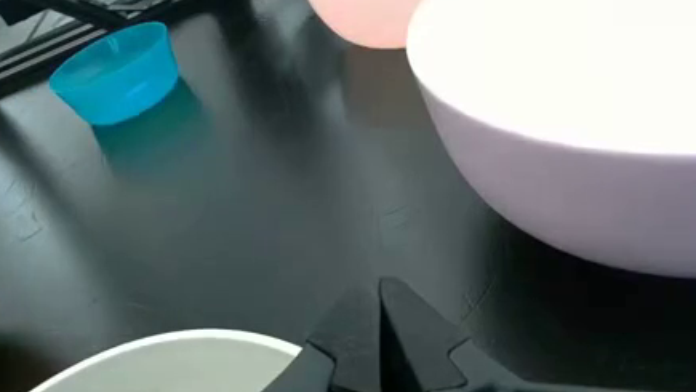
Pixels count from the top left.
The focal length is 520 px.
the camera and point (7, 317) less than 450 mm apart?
Yes
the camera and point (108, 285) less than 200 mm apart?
No
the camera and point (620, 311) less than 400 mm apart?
Yes
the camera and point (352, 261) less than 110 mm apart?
No
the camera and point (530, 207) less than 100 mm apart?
No
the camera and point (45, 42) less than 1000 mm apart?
Yes
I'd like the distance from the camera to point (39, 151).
Approx. 448 mm
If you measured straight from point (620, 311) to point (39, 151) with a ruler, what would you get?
Approx. 462 mm
